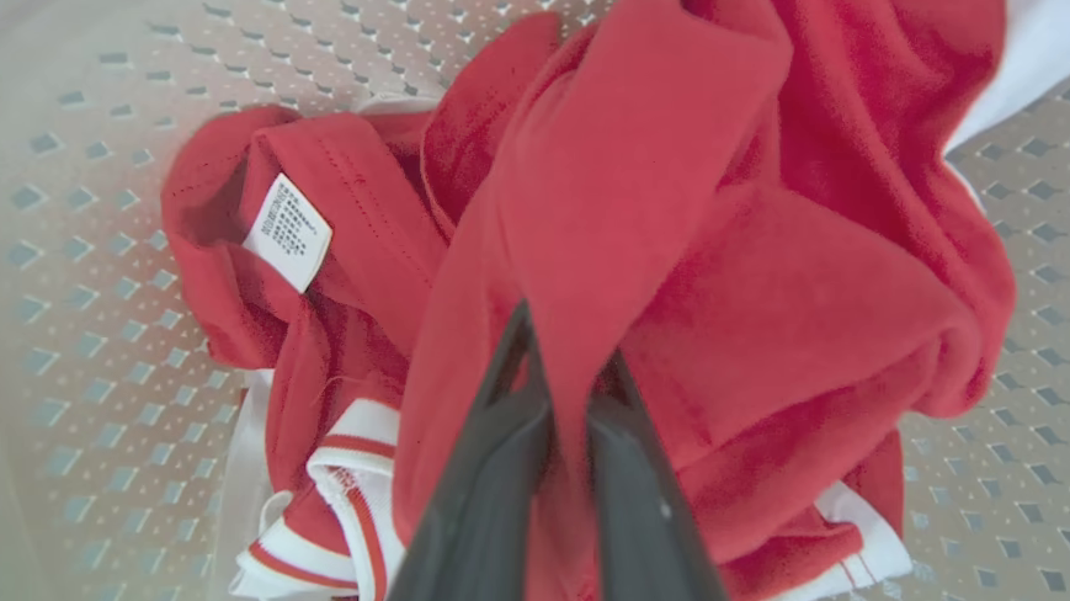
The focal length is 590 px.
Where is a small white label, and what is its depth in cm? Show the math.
Pixel: (289, 230)
Endpoints: (261, 207), (323, 261)
Span in pixels = √((323 - 261)² + (261 - 207)²) = 82 px
Actual span ≈ 2.6 cm
Distance from the camera = focal length · actual span / span in pixels = 590 · 2.6 / 82 = 18.7 cm
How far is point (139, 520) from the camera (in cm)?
16.3
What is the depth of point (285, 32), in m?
0.14
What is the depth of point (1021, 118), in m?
0.16
